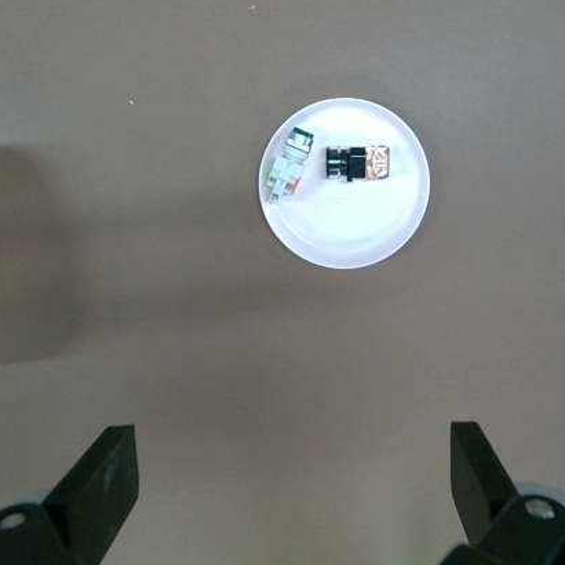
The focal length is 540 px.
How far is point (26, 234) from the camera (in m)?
0.616
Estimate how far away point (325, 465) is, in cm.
65.8
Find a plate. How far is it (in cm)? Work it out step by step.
Pixel: (342, 223)
Opposite edges: (258, 183), (429, 183)
Apparent span = 429 - 258 = 171 px
Real span ≈ 18.6 cm
Distance from the camera = focal length * real span / apparent span = 540 * 18.6 / 171 = 58.7 cm
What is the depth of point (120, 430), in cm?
14.7
